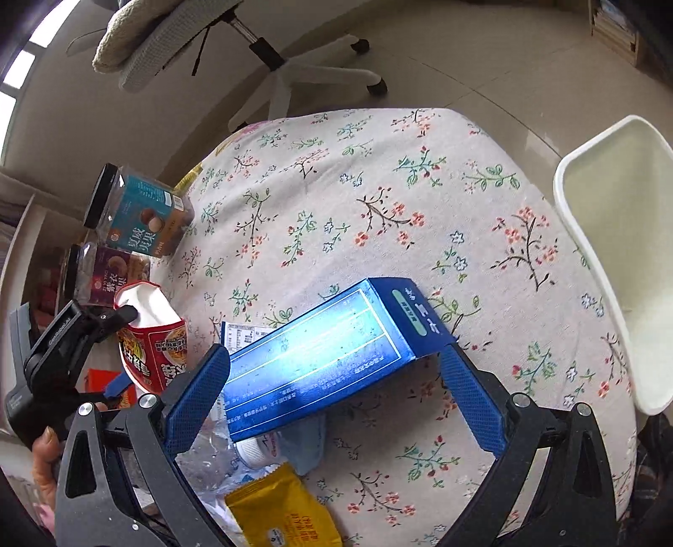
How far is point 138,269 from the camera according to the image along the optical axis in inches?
13.88

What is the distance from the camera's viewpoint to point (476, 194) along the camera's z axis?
6.26 inches

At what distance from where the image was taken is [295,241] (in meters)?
0.227

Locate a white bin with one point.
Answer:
[618, 261]

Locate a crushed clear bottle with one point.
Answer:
(203, 457)

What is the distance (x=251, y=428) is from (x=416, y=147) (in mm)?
232

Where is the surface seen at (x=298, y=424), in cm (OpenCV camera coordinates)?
(-2.5, 9.8, 14.8)

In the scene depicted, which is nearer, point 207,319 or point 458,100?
point 207,319

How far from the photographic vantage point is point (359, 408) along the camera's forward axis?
0.165m

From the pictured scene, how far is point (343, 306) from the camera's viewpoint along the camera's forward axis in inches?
5.48

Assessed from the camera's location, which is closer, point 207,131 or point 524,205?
point 524,205

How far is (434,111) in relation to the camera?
196 millimetres

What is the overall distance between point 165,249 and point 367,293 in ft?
1.072

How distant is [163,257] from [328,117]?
0.328 metres

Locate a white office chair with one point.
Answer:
[269, 55]

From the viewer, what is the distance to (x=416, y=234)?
17.4 centimetres

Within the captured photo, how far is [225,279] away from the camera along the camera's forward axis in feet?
0.865

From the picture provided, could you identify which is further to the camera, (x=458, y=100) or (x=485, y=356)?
(x=458, y=100)

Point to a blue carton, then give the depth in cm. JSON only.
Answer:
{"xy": [328, 354], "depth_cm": 12.6}

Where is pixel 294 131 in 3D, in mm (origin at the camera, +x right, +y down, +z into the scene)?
(-55, -186, 298)

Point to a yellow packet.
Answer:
[282,513]
